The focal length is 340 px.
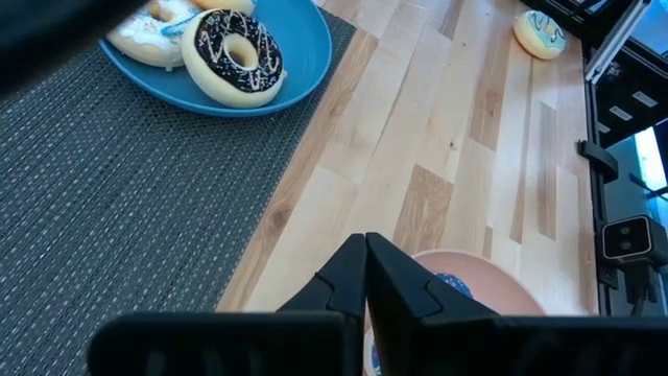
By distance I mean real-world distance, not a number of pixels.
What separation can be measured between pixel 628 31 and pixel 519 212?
42.8 centimetres

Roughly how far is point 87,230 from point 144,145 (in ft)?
0.24

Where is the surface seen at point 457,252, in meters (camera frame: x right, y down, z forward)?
(0.100, 0.050, 0.278)

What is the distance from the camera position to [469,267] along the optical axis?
0.928 feet

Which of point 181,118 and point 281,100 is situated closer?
point 181,118

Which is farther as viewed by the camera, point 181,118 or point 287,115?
point 287,115

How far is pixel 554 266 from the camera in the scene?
0.34 m

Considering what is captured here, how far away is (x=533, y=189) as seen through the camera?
383mm

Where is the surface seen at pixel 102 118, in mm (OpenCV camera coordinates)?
(-177, -55, 253)

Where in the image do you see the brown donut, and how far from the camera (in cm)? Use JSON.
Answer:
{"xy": [232, 55], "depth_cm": 26.7}

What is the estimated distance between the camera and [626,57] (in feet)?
1.93

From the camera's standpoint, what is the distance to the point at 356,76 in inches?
14.31

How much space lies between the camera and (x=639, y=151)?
216.7 centimetres

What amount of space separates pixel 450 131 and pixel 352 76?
0.407 ft

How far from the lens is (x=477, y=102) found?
1.364ft

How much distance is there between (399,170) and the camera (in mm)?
328

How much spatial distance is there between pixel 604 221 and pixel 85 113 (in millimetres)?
531
